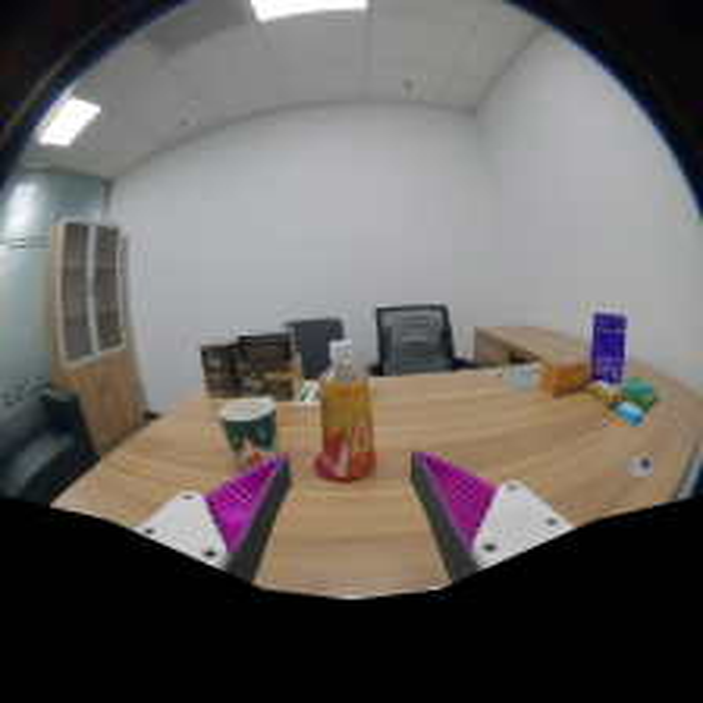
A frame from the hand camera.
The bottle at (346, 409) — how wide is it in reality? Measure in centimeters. 6.4 centimeters wide.
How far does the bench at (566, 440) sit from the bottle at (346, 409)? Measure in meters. About 0.389 meters.
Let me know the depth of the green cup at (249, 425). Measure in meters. Somewhere near 0.349 meters.
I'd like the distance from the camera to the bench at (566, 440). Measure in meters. Estimated at 0.345 meters.
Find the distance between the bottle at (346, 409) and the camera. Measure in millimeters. 334 millimeters, roughly.
